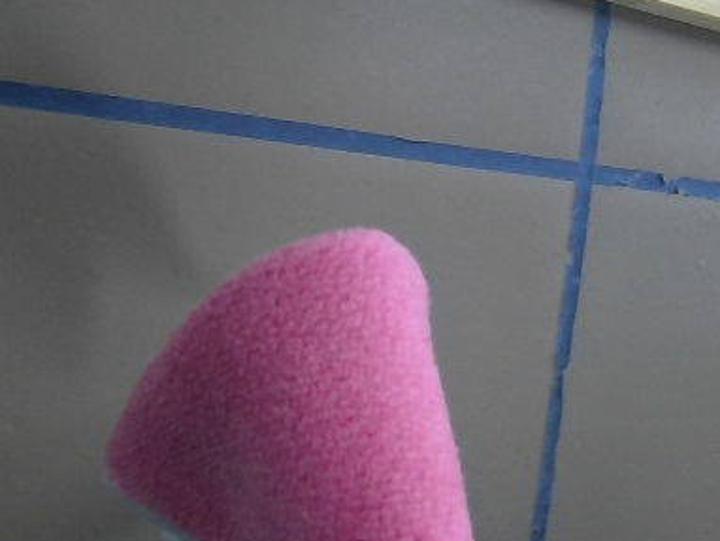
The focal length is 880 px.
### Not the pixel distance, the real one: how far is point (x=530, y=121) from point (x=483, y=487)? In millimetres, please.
Roughly 184 mm.

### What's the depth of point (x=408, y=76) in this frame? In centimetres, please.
About 40.9 cm.

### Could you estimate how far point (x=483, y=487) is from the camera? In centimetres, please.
Its depth is about 43.8 cm.

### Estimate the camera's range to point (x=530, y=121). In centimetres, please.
It's about 43.2 cm away.

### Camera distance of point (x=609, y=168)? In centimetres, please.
Somewhere near 44.8 cm.

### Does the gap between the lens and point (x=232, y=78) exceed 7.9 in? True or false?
True

